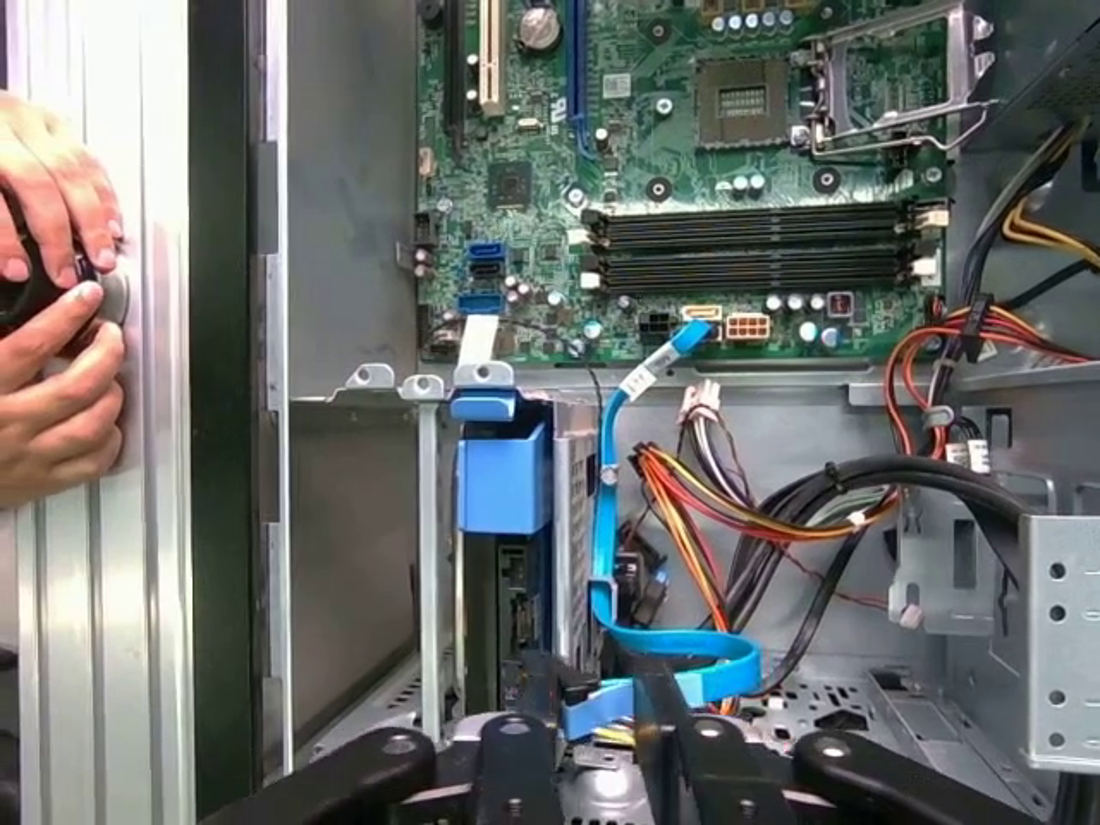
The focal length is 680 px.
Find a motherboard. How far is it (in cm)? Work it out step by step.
Location: (640, 167)
Opposite edges: (418, 183), (949, 183)
Size in the image = 949 − 418 = 531 px
Physical size ≈ 24.9 cm
Distance = focal length × physical size / size in the image = 680 × 24.9 / 531 = 31.9 cm
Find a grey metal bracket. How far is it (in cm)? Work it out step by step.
Location: (1059, 542)
Opposite edges: (1060, 516), (1060, 769)
Size in the image = 769 − 516 = 253 px
Physical size ≈ 6.0 cm
Distance = focal length × physical size / size in the image = 680 × 6.0 / 253 = 16.1 cm
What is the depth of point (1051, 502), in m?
0.214
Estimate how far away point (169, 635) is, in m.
0.399
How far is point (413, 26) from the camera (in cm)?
34.4
